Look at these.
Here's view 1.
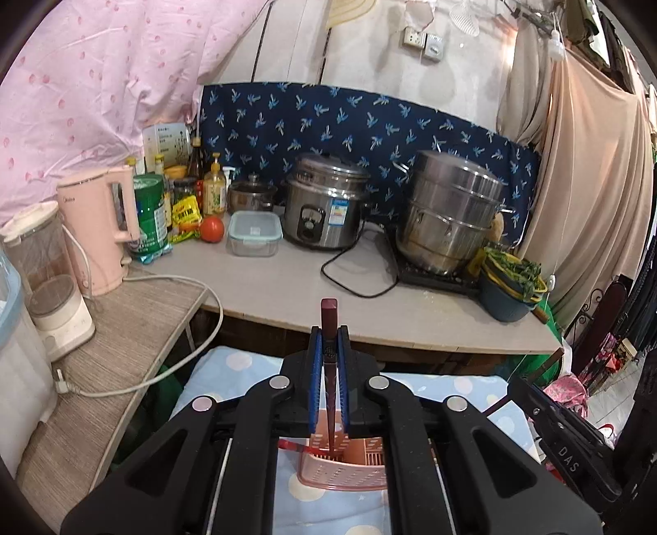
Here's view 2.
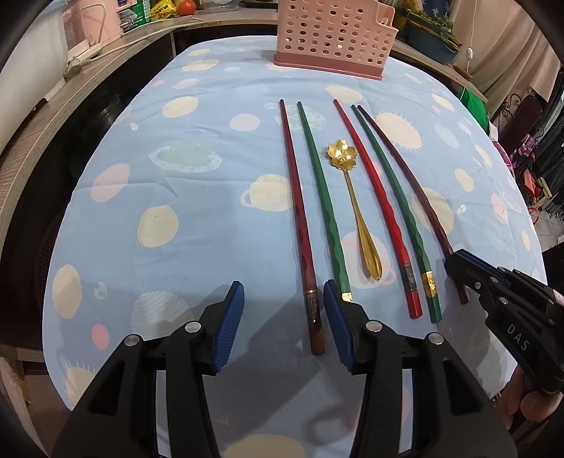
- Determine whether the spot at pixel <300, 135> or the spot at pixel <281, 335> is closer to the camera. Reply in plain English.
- The nearer one is the spot at pixel <281, 335>.
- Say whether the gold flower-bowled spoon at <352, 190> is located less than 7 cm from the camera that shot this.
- Nope.
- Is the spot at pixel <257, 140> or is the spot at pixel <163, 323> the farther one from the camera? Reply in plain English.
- Looks like the spot at pixel <257, 140>.
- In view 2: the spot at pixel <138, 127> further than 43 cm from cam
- Nope.
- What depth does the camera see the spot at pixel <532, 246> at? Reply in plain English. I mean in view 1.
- It's roughly 82.5 cm from the lens.
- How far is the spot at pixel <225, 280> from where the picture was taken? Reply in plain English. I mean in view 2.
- Around 12.7 cm.
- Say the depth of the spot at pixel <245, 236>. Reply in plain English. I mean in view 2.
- It's 14.1 cm away.
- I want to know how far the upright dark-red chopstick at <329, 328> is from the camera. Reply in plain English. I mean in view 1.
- 11.8 cm, roughly.
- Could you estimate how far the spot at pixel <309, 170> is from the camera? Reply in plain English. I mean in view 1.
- 65.9 cm from the camera.
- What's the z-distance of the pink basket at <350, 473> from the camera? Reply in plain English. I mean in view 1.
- Close to 19.9 cm.
